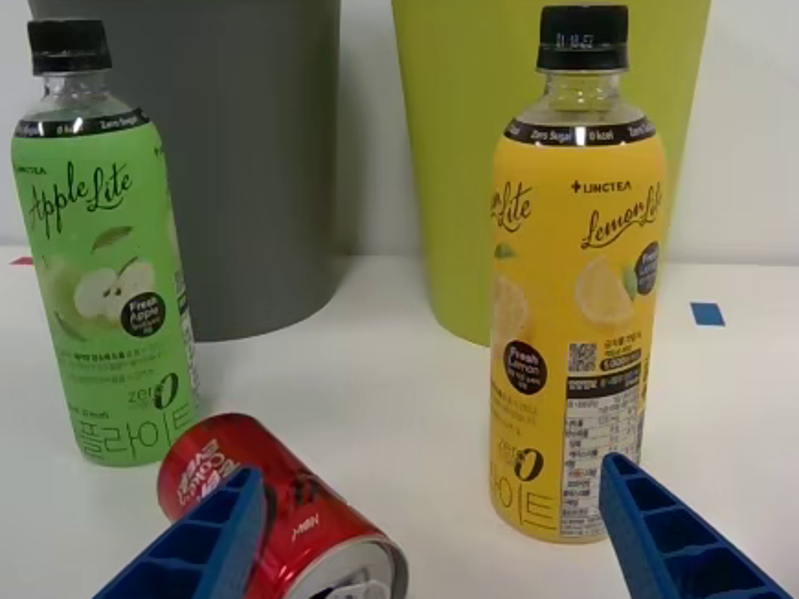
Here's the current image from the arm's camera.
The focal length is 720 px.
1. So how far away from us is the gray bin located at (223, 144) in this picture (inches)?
About 16.9 in.
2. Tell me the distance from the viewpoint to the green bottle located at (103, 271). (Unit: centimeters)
Roughly 30.5 cm from the viewpoint.
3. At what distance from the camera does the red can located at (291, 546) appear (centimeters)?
It's 22.5 cm away.
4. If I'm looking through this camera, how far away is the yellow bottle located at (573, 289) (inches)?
It's about 9.9 in away.
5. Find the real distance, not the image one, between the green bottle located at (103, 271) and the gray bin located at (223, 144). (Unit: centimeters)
14.7 cm
